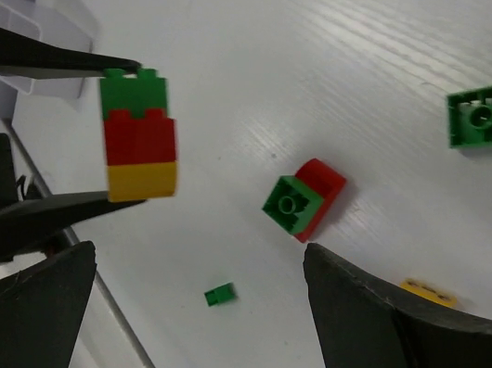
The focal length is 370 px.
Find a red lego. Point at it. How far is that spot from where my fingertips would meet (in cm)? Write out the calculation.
Where the fingertips would meet: pixel (198, 250), depth ≈ 14.9 cm
Red lego: pixel (135, 141), depth ≈ 15.7 cm
Forward = object depth - fingertip depth = 15.7 - 14.9 = 0.8 cm
Right of the fingertips ≈ -2.8 cm
Down from the fingertips ≈ -4.6 cm
Distance = sqrt(forward^2 + right^2 + down^2) = sqrt(0.8^2 + (-2.8)^2 + (-4.6)^2) = 5.4 cm
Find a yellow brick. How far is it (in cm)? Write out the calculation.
Location: (145, 181)
Opposite edges: (109, 184), (175, 180)
Span in pixels = sqrt((175 - 109)^2 + (184 - 180)^2) = 66 px
True span ≈ 2.9 cm
Distance from the camera = focal length * true span / span in pixels = 370 * 2.9 / 66 = 16.3 cm
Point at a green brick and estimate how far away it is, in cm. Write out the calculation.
Location: (143, 91)
Opposite edges: (101, 94), (165, 92)
Span in pixels = sqrt((165 - 101)^2 + (94 - 92)^2) = 64 px
True span ≈ 2.9 cm
Distance from the camera = focal length * true span / span in pixels = 370 * 2.9 / 64 = 16.8 cm
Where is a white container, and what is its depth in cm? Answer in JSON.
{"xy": [11, 12], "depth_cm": 48.8}
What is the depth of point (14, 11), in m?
0.453
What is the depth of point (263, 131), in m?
0.324
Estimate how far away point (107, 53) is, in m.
0.479
